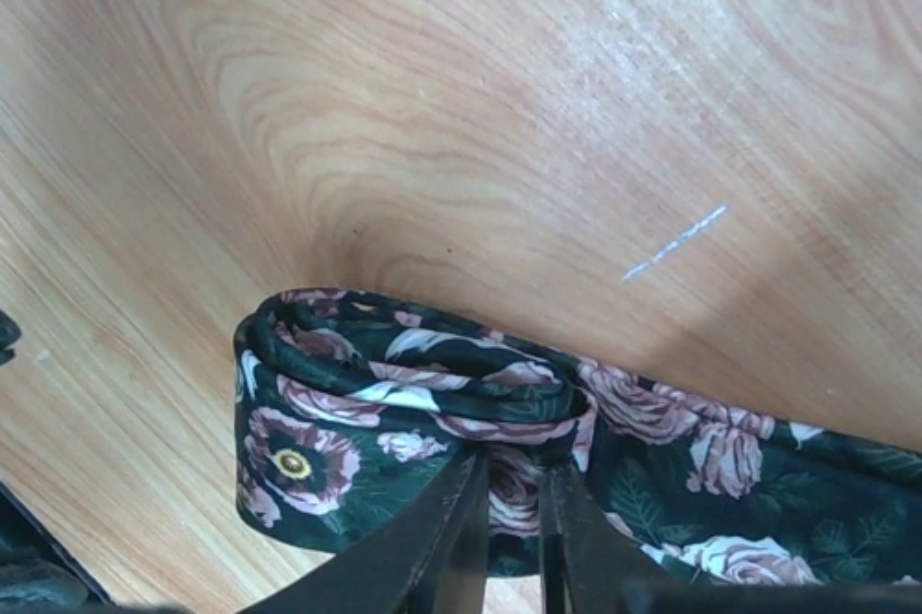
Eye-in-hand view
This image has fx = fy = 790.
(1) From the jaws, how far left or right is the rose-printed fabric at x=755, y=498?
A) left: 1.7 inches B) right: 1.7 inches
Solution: B)
